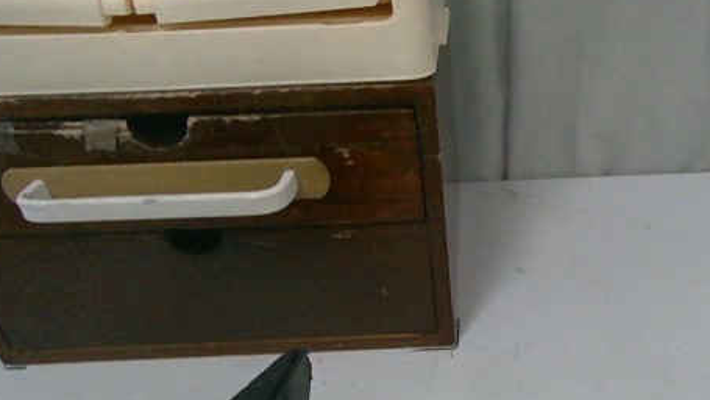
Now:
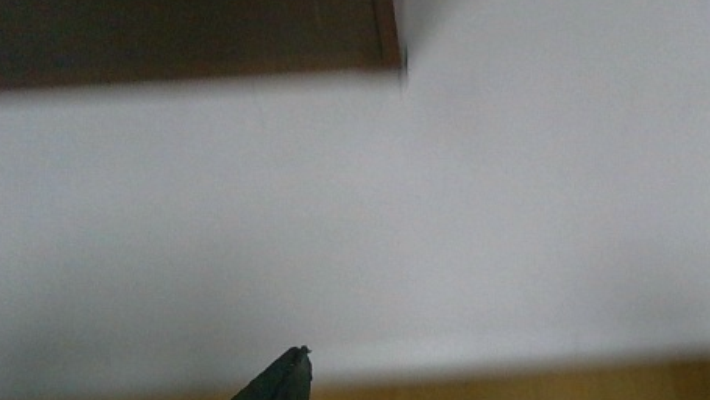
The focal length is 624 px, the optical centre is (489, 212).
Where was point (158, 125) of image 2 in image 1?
[228, 387]
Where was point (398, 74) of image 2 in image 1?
[450, 345]
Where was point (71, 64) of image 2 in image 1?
[164, 330]
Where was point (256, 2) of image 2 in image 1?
[333, 281]
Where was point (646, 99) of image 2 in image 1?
[682, 372]
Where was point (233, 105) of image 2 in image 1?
hidden
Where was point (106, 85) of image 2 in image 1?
[189, 349]
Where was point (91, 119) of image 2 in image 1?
[169, 380]
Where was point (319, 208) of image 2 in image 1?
out of view
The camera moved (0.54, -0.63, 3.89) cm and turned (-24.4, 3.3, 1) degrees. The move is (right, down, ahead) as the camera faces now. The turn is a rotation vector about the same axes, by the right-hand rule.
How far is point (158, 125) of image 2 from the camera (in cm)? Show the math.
Match in image 1: (228, 387)
Lens distortion: small
With the camera's turn undone = (228, 387) rotated by (24.4, -3.3, -1) degrees = (193, 122)
Shift in x = 193 − 158 = 35 px
Pixels from centre = 193 − 489 = -296 px
Depth = (focal length × move right − pixels from centre × move ahead) ÷ shift = (624 × 0.54 − (-296) × 3.89) ÷ 35 = (336.96 − (-1151.44)) ÷ 35 = 1488.4 ÷ 35 = 42.5 cm
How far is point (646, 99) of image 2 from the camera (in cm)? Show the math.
Match in image 1: (682, 372)
Lens distortion: small
With the camera's turn undone = (682, 372) rotated by (24.4, -3.3, -1) degrees = (641, 98)
Shift in x = 641 − 646 = -5 px, too small to triangulate
Depth ≈ 43.2 cm
